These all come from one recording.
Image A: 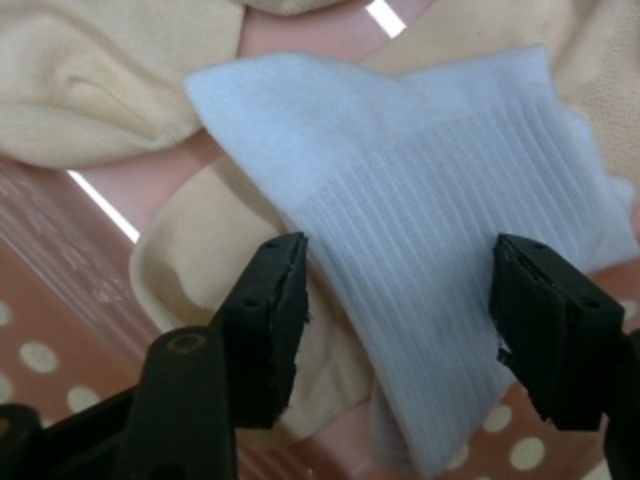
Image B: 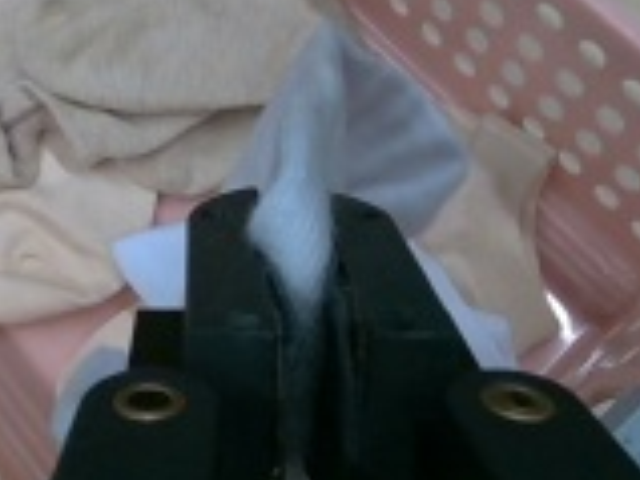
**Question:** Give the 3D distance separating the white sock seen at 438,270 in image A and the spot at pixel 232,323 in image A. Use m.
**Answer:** 0.044 m

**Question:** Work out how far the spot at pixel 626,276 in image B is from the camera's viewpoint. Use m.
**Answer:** 0.290 m

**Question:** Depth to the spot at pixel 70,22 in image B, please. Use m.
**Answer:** 0.282 m

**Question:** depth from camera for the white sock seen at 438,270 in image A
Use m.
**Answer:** 0.090 m

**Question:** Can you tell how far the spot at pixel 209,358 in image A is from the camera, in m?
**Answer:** 0.063 m

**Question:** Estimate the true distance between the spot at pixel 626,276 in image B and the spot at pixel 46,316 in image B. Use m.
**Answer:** 0.184 m

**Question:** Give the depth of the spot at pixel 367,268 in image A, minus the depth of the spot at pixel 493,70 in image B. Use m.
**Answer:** -0.188 m

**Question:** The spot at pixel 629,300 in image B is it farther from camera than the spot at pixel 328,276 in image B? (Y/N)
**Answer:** Y

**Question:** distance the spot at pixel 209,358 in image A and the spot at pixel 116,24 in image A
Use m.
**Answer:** 0.096 m

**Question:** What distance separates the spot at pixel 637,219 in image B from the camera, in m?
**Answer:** 0.274 m

